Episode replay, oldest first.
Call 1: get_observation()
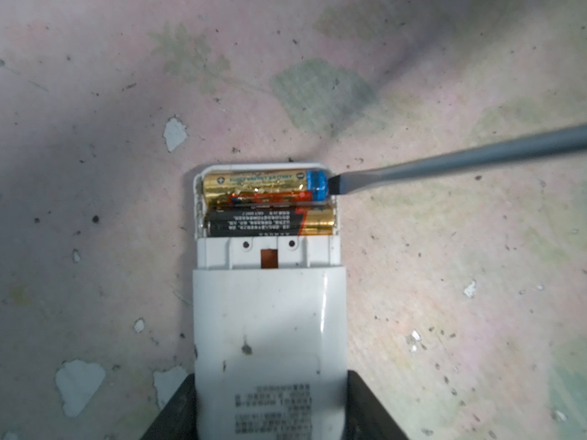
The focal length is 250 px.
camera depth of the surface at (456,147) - 4.6 inches
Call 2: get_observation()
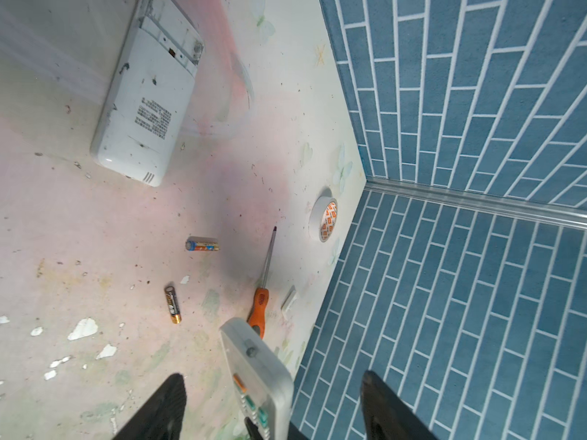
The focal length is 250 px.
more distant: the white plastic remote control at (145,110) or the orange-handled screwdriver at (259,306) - the orange-handled screwdriver
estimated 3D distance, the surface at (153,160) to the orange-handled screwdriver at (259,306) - 10.8 inches
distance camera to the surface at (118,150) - 6.9 inches
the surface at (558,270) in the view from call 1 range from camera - 4.6 inches
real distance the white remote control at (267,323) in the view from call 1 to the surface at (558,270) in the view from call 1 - 5.1 inches
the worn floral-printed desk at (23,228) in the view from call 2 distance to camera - 5.8 inches
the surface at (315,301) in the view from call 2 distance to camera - 26.9 inches
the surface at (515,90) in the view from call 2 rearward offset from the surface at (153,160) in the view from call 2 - 9.4 inches
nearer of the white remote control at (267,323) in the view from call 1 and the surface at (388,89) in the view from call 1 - the white remote control at (267,323) in the view from call 1
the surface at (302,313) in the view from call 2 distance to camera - 24.4 inches
